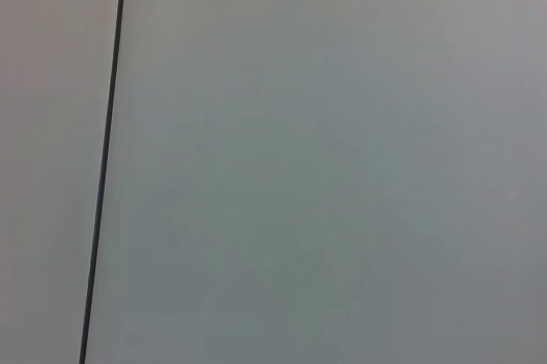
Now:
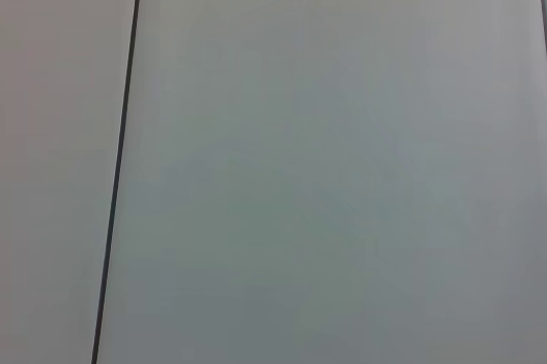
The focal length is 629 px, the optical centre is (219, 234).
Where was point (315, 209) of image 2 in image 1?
[335, 122]
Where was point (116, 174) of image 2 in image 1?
[111, 82]
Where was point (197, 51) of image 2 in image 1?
out of view
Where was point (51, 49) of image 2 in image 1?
out of view
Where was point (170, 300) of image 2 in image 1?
[173, 223]
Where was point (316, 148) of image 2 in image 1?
[337, 52]
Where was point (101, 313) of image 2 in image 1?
[96, 238]
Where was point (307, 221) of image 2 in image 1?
[326, 136]
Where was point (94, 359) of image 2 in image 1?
[90, 287]
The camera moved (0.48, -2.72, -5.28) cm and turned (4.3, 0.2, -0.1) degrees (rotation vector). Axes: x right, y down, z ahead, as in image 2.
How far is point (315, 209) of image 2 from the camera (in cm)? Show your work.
Match in image 1: (335, 122)
Lens distortion: small
With the camera's turn undone = (335, 122) rotated by (-4.3, -0.2, 0.1) degrees = (332, 170)
Shift in y = 170 - 209 = -39 px
Pixels from centre = 170 - 234 = -64 px
Depth = (focal length * move down - pixels from centre * move ahead) / shift = (629 * (-2.72) - (-64) * (-5.28)) / (-39) = (-1710.88 - 337.92) / (-39) = -2048.8 / (-39) = 52.5 cm
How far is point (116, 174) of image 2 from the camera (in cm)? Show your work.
Match in image 1: (111, 82)
Lens distortion: small
With the camera's turn undone = (111, 82) rotated by (-4.3, -0.2, 0.1) degrees = (111, 131)
Shift in y = 131 - 174 = -43 px
Pixels from centre = 131 - 234 = -103 px
Depth = (focal length * move down - pixels from centre * move ahead) / shift = (629 * (-2.72) - (-103) * (-5.28)) / (-43) = (-1710.88 - 543.84) / (-43) = -2254.72 / (-43) = 52.4 cm
